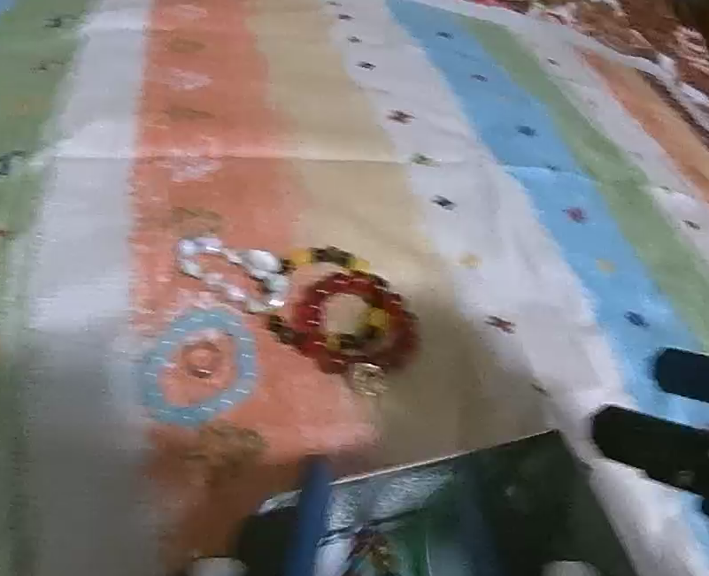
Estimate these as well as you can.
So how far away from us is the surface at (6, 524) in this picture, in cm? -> 19.2 centimetres
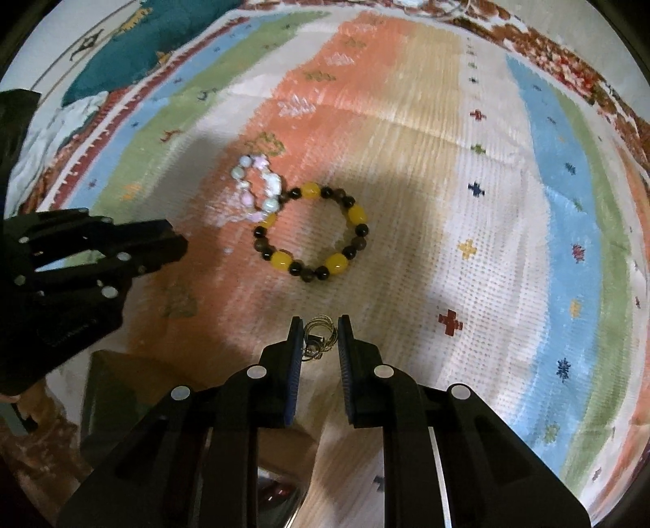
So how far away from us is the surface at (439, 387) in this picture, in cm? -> 13.6 centimetres
